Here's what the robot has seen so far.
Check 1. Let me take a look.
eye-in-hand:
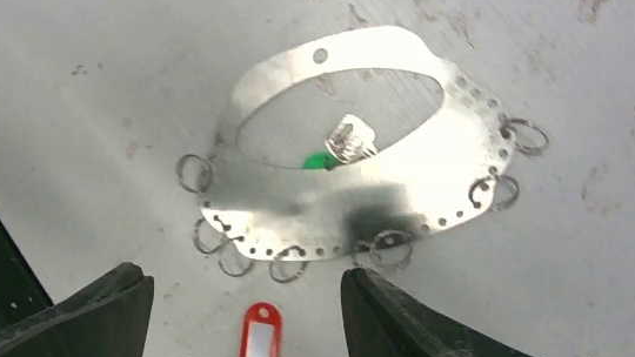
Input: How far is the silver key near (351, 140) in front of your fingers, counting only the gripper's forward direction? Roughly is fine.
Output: Something like 13 centimetres.
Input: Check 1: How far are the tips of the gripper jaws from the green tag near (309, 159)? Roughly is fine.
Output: I estimate 15 centimetres.
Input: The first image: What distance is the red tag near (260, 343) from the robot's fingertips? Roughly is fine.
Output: Approximately 16 centimetres.
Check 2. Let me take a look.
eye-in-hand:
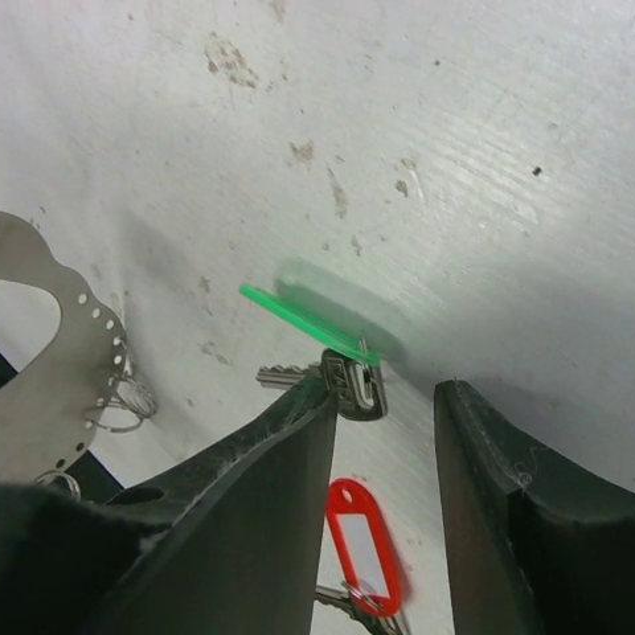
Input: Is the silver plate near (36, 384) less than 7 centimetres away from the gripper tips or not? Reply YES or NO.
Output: NO
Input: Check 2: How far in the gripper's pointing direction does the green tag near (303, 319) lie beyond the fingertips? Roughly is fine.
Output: 3 centimetres along the approach axis.
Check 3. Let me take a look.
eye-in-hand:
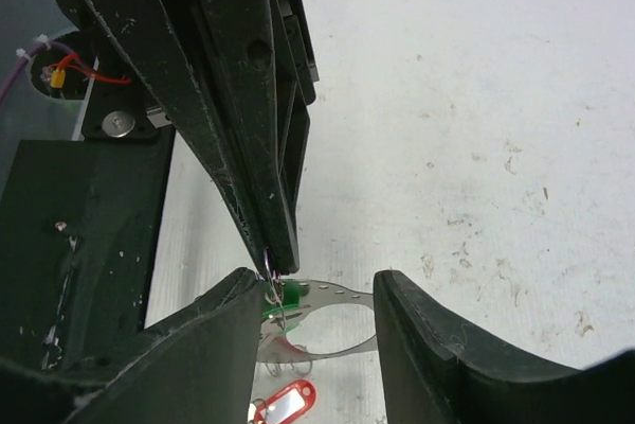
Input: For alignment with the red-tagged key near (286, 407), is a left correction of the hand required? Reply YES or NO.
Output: YES
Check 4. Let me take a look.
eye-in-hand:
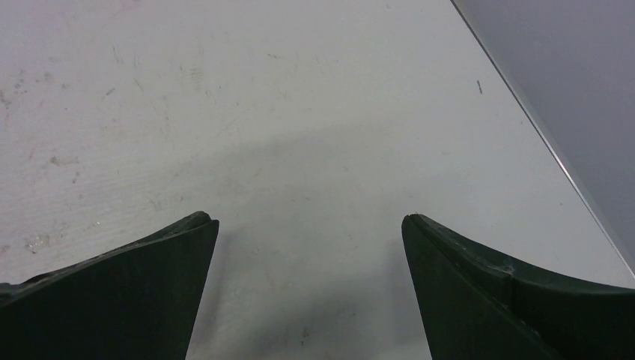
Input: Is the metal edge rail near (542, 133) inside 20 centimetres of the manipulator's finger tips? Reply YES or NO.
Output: NO
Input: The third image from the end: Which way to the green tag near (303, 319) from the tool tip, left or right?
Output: Left, I think.
